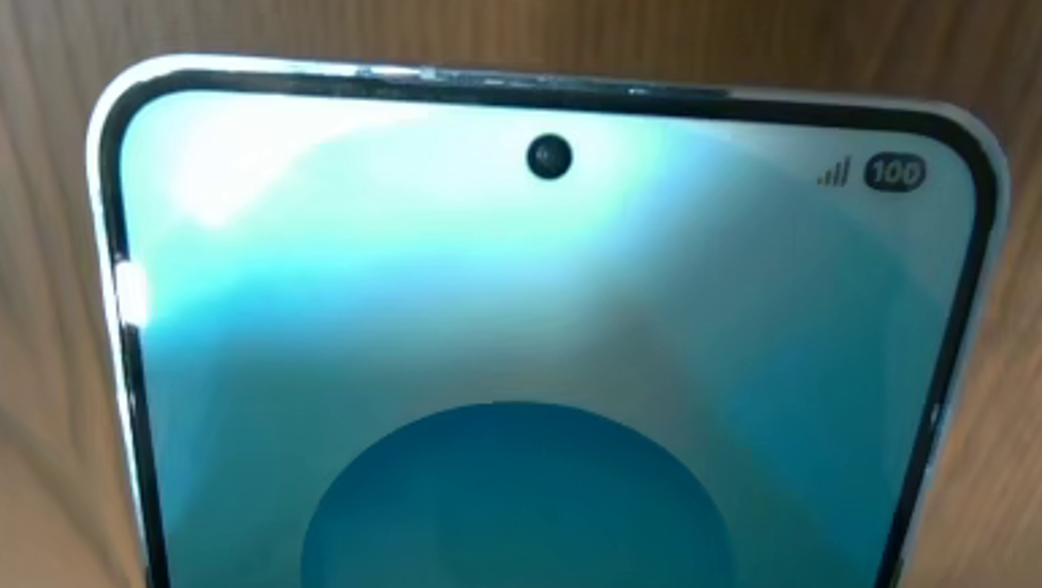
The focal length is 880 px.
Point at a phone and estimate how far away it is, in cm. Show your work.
Position in the image: (542, 318)
Endpoints: (131, 457), (929, 457)
Size in the image = 929 − 131 = 798 px
True size ≈ 7.3 cm
Depth = focal length × true size ÷ size in the image = 880 × 7.3 ÷ 798 = 8.1 cm
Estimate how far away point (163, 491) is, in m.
0.081
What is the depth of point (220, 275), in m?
0.074
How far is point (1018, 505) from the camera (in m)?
0.291
